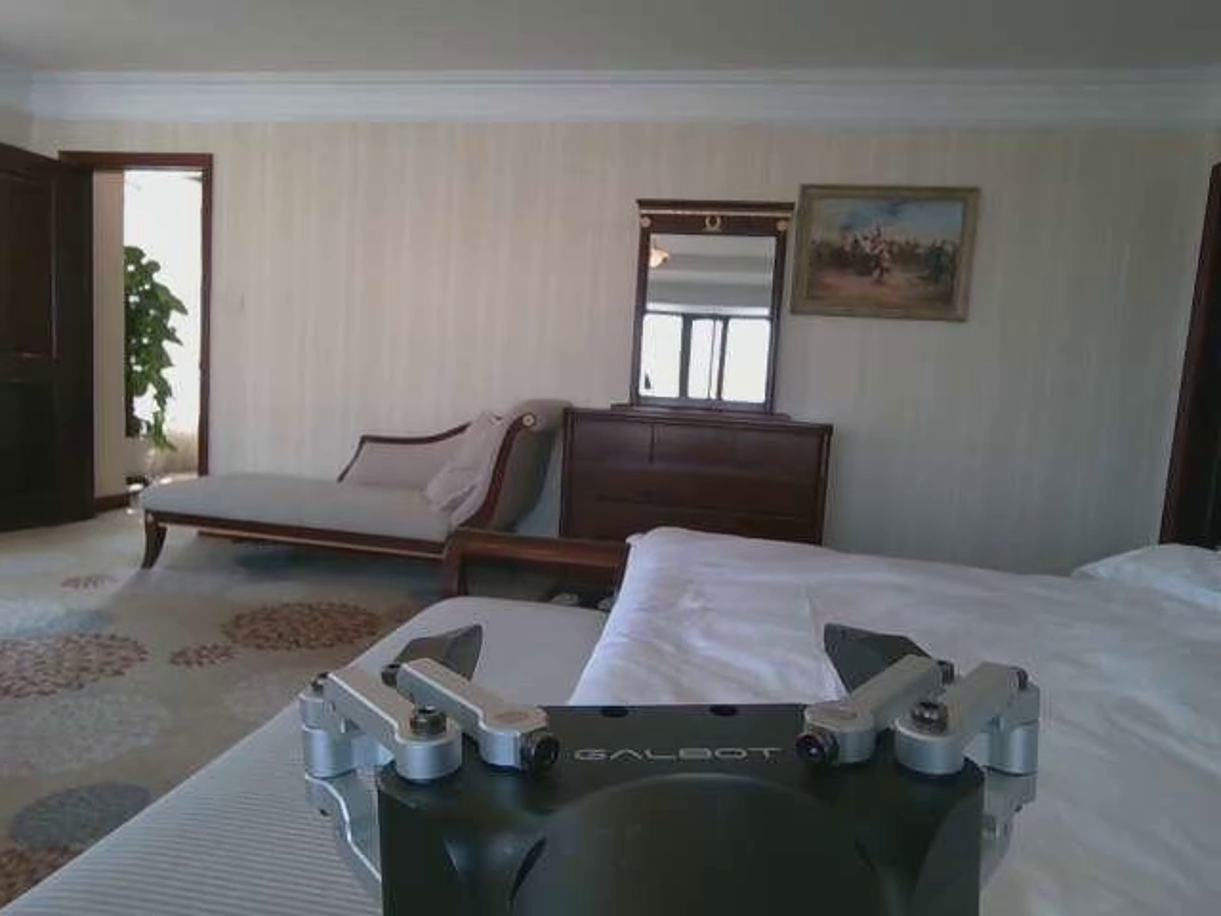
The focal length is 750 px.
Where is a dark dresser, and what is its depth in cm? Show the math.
Pixel: (645, 468)
Edges: (564, 470), (825, 483)
Apparent size = √((825 - 564)² + (483 - 470)²) = 261 px
Physical size ≈ 113.5 cm
Distance = focal length · physical size / apparent size = 750 · 113.5 / 261 = 326.1 cm
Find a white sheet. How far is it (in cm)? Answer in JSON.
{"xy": [718, 619], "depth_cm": 115.9}
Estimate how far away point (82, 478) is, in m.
4.323
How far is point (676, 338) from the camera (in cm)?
368.8
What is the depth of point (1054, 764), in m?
0.740
